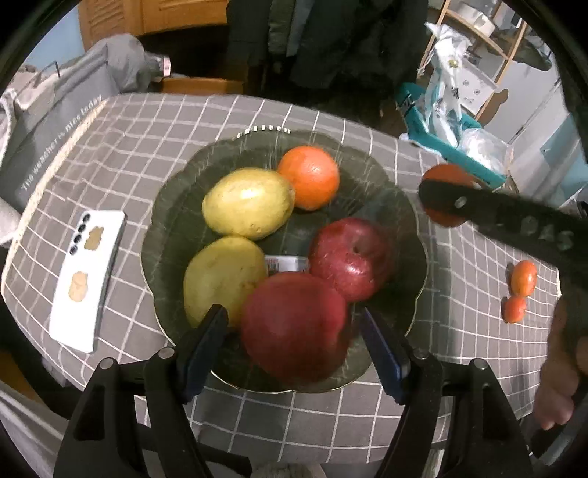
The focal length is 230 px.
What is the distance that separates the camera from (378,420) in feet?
0.50

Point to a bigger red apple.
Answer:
[294, 327]

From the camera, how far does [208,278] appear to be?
14.2cm

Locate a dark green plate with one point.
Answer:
(173,228)

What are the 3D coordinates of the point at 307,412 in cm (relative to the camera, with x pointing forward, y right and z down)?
(15.3, 1.2, 13.8)

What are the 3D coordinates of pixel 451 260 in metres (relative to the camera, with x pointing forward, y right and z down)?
(0.221, 0.191, 0.015)

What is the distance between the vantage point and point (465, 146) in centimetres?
42.2

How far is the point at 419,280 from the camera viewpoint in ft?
0.55

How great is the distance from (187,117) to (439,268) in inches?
14.94

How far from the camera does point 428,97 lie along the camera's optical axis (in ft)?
1.29

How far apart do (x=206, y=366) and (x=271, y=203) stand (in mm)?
127

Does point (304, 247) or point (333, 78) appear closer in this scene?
point (304, 247)

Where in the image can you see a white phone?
(88, 272)

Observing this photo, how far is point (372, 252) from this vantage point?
167mm

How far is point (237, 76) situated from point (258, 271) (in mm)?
699

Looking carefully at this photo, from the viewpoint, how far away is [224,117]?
0.26 meters

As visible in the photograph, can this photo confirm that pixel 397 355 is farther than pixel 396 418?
No

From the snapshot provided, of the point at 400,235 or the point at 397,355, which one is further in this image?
the point at 400,235

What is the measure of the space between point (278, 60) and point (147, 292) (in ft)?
1.84

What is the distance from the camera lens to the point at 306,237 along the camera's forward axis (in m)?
0.23
